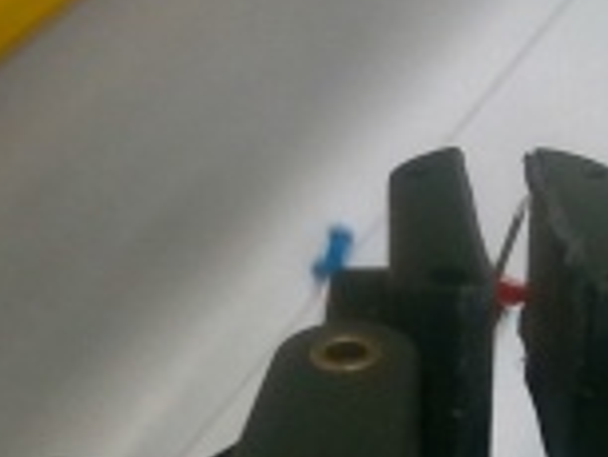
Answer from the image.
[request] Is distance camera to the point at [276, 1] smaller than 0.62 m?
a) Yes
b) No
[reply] a)
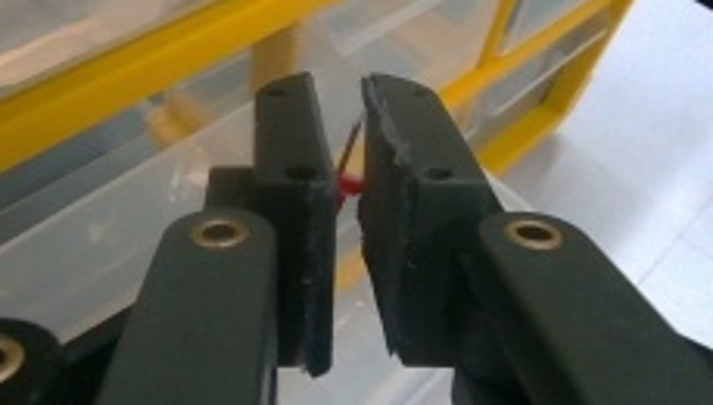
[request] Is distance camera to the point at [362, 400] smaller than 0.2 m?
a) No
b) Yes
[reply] a)
